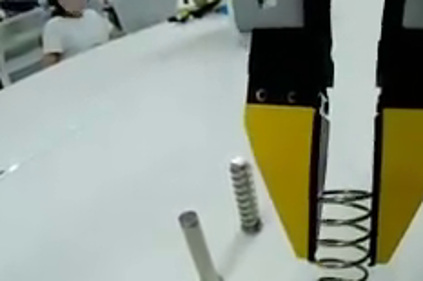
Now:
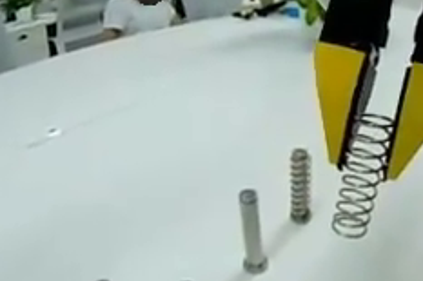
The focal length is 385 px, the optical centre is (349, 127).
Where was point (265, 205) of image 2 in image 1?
[208, 225]
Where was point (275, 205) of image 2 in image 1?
[222, 220]
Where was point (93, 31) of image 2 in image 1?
[34, 58]
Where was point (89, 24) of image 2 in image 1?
[30, 51]
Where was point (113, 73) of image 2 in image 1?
[54, 101]
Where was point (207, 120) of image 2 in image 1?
[149, 136]
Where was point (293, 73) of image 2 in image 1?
[231, 73]
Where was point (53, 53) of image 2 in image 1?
out of view
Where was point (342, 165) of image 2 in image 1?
moved
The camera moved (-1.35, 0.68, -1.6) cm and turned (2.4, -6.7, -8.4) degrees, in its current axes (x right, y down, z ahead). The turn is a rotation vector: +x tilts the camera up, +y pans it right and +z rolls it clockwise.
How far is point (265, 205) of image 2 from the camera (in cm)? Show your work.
In image 1: (208, 225)
Lens distortion: too large to triangulate
Depth ≈ 30.5 cm
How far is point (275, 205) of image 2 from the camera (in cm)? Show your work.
In image 1: (222, 220)
Lens distortion: too large to triangulate
Depth ≈ 30.7 cm
